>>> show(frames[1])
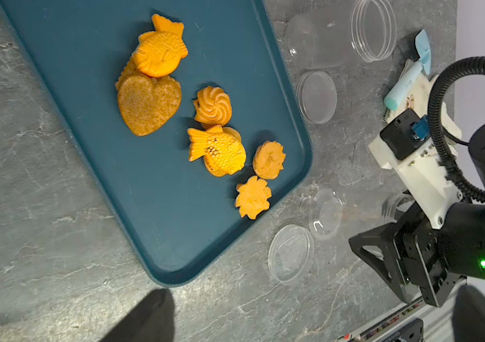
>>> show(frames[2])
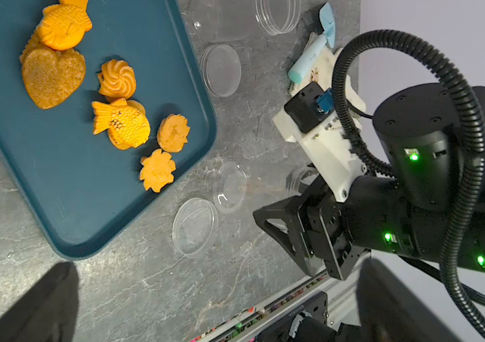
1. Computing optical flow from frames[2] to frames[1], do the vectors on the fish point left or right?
right
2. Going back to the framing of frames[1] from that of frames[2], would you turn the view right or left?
left
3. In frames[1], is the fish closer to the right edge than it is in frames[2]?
yes
